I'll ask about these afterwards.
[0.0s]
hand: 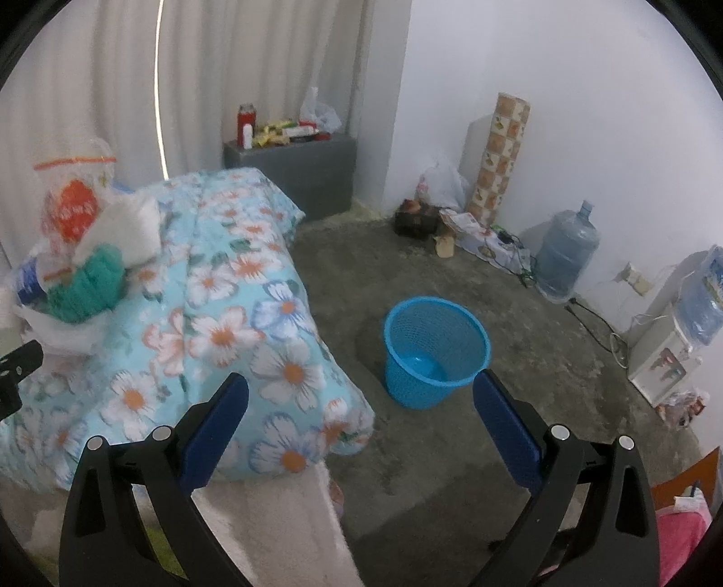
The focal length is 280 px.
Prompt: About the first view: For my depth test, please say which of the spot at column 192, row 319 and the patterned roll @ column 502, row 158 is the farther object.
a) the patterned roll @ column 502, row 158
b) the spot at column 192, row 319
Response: a

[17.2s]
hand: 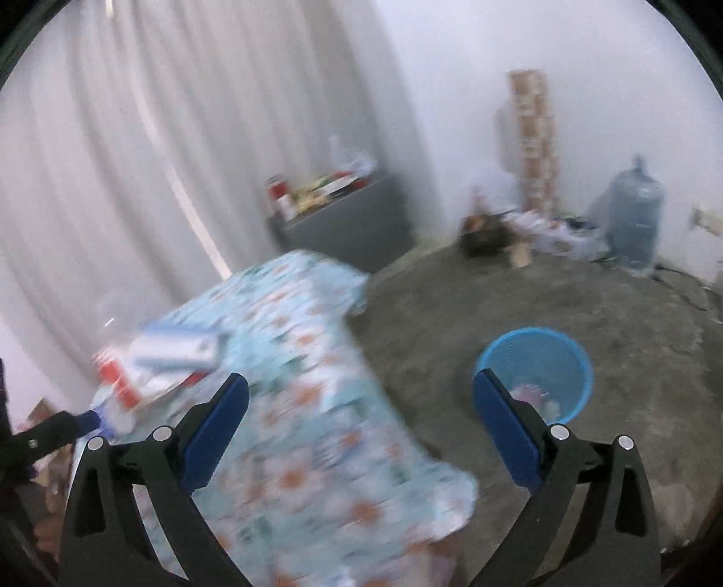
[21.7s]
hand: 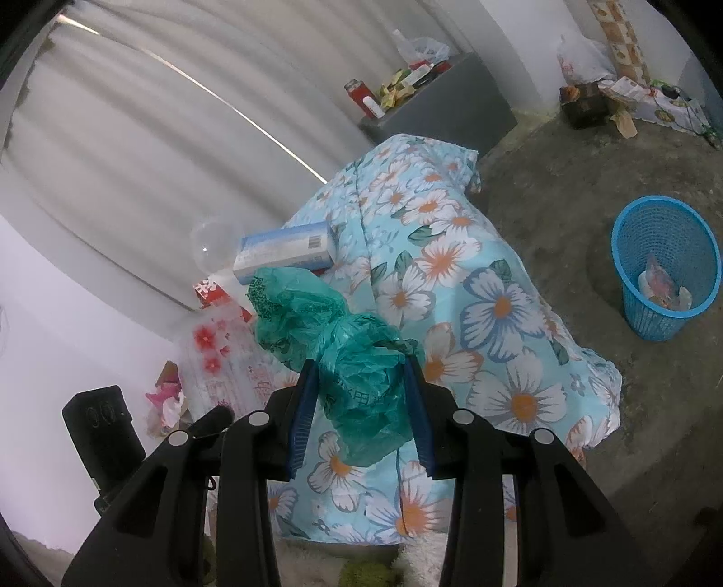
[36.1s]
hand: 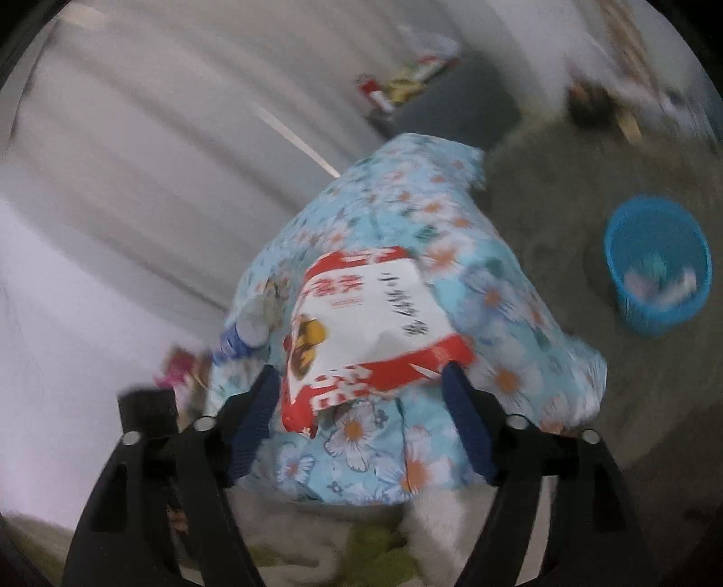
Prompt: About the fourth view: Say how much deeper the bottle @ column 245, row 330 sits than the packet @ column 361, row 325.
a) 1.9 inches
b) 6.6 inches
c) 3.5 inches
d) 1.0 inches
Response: b

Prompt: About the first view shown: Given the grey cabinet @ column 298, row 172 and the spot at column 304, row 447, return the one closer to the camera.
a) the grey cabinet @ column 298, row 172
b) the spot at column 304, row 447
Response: b

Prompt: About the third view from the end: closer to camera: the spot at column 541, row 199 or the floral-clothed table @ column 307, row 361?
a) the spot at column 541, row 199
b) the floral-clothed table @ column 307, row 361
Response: b

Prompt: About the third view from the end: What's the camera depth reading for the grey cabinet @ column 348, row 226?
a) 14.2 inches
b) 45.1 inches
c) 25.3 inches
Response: b

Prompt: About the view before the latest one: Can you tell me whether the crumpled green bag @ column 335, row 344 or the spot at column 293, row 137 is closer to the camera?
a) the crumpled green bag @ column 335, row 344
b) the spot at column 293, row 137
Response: a

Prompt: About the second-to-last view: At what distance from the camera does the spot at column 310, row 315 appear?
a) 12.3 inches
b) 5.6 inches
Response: b

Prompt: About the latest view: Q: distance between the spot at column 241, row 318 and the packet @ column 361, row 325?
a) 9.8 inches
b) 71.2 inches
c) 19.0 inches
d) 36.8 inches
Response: a

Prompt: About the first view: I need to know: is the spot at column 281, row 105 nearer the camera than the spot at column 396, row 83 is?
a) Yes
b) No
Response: b

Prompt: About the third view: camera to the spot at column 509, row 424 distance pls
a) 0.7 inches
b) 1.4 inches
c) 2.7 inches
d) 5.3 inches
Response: d

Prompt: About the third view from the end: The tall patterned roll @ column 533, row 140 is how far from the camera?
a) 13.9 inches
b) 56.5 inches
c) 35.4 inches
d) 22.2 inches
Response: c

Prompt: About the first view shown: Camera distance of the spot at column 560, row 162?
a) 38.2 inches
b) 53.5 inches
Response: a

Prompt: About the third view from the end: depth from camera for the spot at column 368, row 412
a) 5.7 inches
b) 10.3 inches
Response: b

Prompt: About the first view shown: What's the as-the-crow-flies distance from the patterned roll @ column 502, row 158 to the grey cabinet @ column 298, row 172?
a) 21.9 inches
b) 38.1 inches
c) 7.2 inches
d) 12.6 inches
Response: b

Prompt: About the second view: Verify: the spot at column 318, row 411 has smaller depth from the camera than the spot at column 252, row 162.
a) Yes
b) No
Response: a

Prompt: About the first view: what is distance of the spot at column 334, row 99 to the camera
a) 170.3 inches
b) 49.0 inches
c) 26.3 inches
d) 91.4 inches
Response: b

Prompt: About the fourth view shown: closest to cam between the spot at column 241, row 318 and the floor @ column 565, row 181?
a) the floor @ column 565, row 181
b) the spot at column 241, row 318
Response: b

